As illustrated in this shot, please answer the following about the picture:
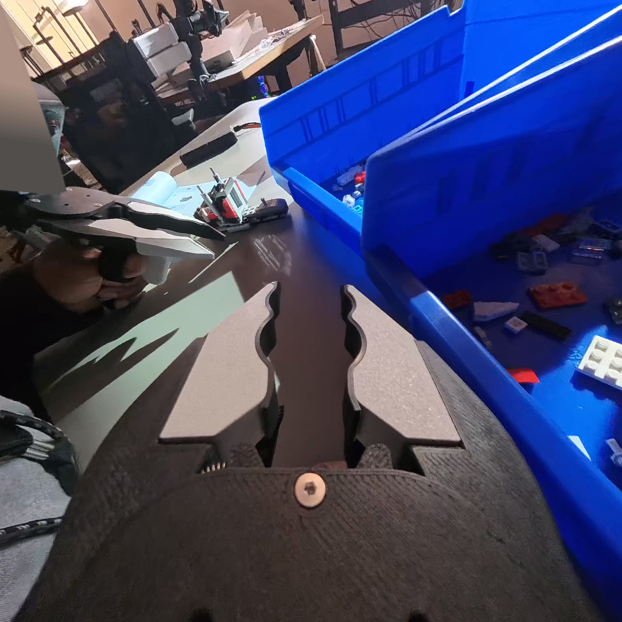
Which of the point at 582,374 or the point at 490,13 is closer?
the point at 582,374

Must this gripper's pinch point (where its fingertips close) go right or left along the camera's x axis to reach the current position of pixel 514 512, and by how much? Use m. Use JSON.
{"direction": "right", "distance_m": 0.042}

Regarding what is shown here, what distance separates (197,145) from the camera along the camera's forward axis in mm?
561

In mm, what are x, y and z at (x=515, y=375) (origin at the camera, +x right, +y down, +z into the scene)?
(113, 35, 143)

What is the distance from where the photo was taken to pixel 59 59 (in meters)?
4.331

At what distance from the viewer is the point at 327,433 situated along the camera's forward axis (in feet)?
0.538

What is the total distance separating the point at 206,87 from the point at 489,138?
146.8 cm

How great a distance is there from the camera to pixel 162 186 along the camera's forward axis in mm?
467

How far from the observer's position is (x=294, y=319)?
0.227m

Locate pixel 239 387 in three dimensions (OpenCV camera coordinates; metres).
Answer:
(-0.021, 0.022, 0.075)

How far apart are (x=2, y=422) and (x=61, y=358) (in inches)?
5.48

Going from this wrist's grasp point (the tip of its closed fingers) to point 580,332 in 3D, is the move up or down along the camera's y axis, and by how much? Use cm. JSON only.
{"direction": "down", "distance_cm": 2.7}

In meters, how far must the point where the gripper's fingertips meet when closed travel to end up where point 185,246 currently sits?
0.156

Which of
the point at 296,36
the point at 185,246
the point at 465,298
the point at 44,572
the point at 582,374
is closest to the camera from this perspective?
the point at 44,572

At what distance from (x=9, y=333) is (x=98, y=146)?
1411 mm

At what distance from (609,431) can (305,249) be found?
0.813ft

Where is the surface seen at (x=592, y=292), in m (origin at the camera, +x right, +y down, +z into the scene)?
(0.175, -0.011, 0.162)

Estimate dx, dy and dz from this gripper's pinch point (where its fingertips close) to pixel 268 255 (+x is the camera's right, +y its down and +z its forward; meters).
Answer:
(-0.046, -0.047, 0.140)

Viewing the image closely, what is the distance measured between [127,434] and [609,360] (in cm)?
21.3

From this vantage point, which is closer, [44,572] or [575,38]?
[44,572]

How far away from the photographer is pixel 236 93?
1201 millimetres

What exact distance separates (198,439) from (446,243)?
0.637 feet

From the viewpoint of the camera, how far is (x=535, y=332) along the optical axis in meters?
0.159

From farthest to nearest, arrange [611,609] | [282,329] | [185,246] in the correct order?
[185,246] → [282,329] → [611,609]

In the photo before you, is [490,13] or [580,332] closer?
[580,332]

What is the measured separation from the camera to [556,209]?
0.644 feet

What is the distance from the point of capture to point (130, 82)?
112.7 cm
